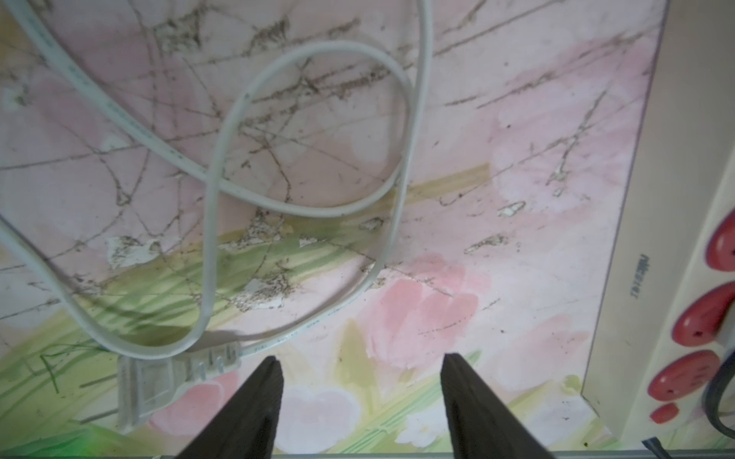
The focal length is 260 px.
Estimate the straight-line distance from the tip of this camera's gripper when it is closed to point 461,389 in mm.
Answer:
34

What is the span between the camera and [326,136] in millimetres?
92

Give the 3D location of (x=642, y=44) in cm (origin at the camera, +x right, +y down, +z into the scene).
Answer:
(10.1, -6.1, 9.3)

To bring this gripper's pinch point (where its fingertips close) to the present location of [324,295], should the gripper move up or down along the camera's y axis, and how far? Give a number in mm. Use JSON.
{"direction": "up", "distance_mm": 19}

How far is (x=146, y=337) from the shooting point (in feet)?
0.39

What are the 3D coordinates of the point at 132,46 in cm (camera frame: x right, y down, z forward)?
(-6.6, -4.8, 7.4)

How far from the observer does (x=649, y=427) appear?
16.3 centimetres

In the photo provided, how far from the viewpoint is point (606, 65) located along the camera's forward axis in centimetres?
9.5

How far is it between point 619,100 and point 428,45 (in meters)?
0.08

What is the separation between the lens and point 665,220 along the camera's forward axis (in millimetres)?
107

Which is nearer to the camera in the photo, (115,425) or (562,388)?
(115,425)

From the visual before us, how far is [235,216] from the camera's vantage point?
0.10m

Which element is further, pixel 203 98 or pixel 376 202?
pixel 376 202

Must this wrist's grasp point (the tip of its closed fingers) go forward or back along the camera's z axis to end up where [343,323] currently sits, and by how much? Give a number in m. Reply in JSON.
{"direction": "forward", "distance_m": 0.035}

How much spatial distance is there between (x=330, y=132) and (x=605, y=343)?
19.6 centimetres

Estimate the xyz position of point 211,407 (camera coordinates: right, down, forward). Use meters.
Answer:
(-0.084, 0.097, 0.144)

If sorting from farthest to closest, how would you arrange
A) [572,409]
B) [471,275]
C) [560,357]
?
[572,409], [560,357], [471,275]

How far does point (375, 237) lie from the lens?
112 mm

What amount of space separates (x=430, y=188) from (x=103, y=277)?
13.6 cm

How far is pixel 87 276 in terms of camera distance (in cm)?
10.2

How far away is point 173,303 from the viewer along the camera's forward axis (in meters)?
0.11

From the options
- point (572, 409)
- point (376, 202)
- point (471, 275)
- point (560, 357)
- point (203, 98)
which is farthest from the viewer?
point (572, 409)

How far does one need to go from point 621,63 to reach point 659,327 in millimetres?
114

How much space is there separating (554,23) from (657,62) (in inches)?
1.83

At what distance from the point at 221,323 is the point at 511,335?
0.16 meters

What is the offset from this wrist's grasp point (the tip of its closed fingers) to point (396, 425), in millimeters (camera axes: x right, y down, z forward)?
(23, 79, 81)

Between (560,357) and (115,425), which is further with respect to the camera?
(560,357)
